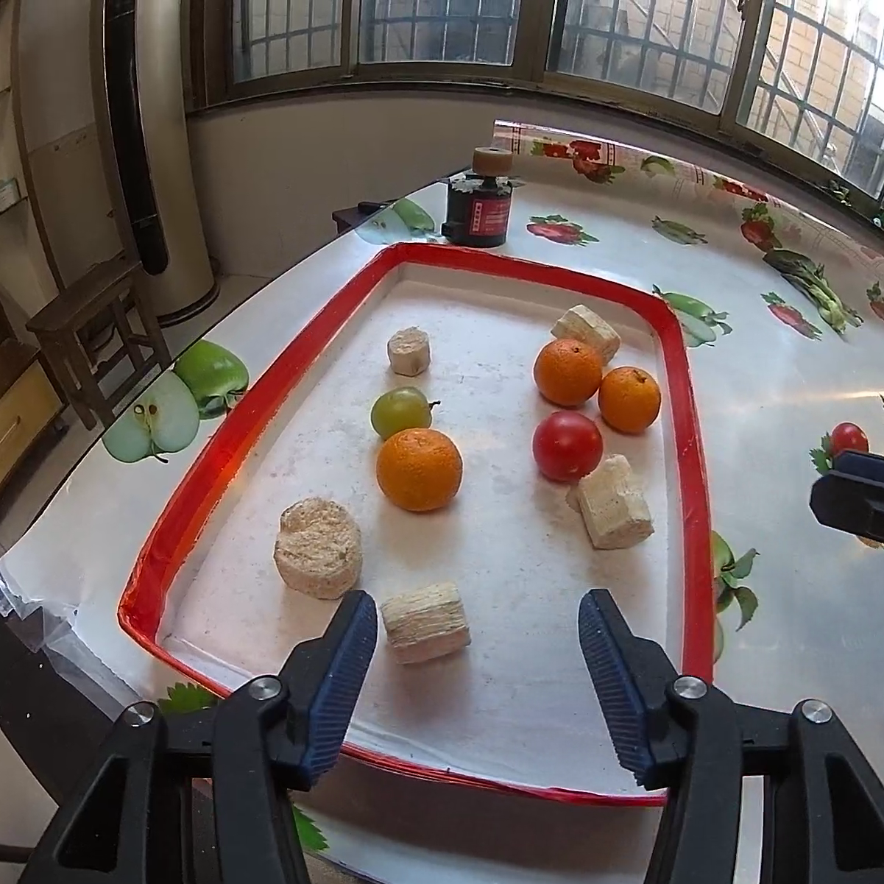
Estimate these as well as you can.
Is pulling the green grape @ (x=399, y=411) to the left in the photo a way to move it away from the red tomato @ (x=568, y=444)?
Yes.
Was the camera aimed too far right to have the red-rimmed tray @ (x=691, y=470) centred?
No.
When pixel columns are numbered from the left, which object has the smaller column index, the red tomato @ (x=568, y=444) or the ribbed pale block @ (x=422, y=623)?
The ribbed pale block.
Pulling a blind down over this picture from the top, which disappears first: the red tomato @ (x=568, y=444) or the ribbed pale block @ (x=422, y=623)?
The red tomato.
